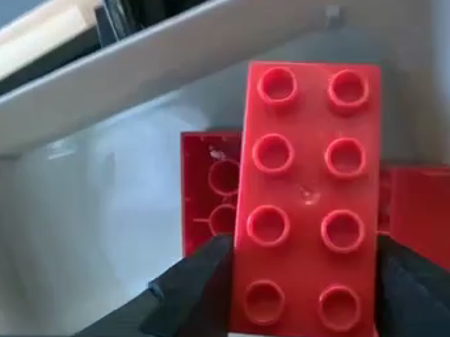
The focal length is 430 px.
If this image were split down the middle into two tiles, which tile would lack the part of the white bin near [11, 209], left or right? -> right
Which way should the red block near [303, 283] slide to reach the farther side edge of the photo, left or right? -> left
